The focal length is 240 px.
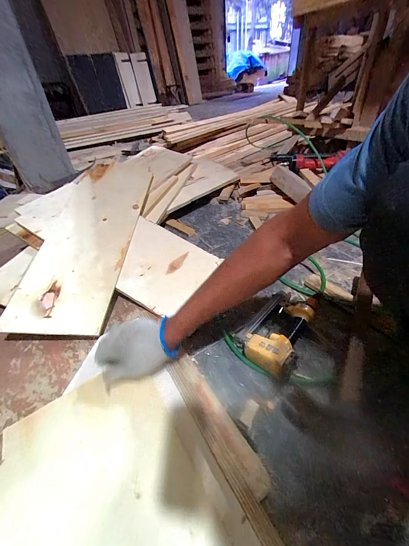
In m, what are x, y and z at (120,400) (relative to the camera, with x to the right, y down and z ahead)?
(-0.137, 0.208, 0.391)

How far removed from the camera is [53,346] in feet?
1.71

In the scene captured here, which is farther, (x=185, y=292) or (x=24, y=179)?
(x=24, y=179)

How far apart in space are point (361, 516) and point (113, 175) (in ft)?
3.44

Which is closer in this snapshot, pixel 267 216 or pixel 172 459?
pixel 172 459

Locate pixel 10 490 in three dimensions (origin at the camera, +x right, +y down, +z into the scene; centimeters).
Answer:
(-25.7, 28.9, 31.7)

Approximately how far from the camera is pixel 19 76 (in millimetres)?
969

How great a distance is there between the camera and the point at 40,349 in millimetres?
515

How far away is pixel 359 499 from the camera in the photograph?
1.028ft

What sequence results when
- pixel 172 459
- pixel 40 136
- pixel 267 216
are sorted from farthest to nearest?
pixel 40 136, pixel 267 216, pixel 172 459

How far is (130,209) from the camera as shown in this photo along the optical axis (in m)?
0.77

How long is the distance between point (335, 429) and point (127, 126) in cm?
259.4

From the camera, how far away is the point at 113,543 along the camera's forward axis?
0.27 m

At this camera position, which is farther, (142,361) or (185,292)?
(185,292)

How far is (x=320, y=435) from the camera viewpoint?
37.3 cm

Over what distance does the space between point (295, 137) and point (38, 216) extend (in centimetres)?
116.0

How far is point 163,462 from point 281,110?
269.5 cm

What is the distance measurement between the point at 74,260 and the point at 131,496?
518 millimetres

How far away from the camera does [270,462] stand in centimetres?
35.3

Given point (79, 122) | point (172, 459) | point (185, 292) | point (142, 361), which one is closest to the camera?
point (172, 459)

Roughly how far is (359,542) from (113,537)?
0.959 feet

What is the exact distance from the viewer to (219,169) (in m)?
1.09

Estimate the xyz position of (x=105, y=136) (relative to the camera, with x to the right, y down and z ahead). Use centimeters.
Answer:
(-84.6, -116.5, 204.4)
